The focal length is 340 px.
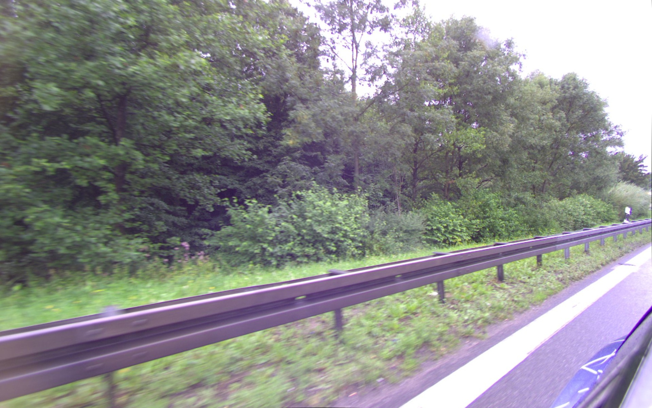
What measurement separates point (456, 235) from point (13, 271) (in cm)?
1381

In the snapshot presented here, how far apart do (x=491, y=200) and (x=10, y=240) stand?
16.8 m

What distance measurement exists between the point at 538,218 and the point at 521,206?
187 inches

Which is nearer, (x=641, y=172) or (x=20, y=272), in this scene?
(x=20, y=272)

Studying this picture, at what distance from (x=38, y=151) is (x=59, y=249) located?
2047mm

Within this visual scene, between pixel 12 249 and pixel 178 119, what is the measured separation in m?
4.23

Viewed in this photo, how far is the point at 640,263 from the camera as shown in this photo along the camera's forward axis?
26.7ft

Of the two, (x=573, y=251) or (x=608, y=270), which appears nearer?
(x=608, y=270)

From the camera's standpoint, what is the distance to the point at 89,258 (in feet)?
22.2

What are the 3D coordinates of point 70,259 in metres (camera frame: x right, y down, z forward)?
(-5.14, 1.18, 6.91)

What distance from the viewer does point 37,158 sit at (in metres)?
7.26

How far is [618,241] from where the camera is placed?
1143 centimetres

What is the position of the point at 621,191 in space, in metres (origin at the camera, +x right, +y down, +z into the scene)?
(32.87, -0.90, 36.97)

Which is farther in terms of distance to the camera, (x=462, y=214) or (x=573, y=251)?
(x=462, y=214)

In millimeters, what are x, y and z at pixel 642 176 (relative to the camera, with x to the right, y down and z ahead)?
(51538, -3680, 54137)

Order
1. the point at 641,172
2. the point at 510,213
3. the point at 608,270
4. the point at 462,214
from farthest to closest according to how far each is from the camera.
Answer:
the point at 641,172, the point at 510,213, the point at 462,214, the point at 608,270

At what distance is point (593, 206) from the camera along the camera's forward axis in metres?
27.9

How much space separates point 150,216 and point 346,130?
13.2 m

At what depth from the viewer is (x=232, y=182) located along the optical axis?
22.5 metres

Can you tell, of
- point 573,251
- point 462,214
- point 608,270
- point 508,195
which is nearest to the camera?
point 608,270

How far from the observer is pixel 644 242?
477 inches

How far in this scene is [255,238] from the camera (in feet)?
31.2

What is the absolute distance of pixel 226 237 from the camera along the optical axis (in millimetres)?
9661
